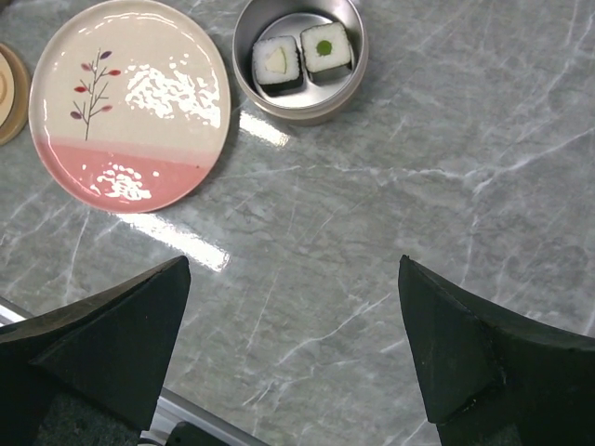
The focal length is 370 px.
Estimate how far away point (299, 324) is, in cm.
36.1
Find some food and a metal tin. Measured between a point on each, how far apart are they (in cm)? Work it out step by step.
Food: pixel (275, 56), depth ≈ 32.5 cm
Metal tin: pixel (265, 19), depth ≈ 33.0 cm
Difference across the image ≈ 3.8 cm
Depth difference = 33.0 − 32.5 = 0.5 cm
Distance = √(difference across the image² + depth difference²) = √(3.8² + 0.5²) = 3.8 cm
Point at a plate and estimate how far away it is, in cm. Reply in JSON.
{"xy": [131, 102], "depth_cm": 36.1}
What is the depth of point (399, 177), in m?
0.348
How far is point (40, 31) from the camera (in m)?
0.376
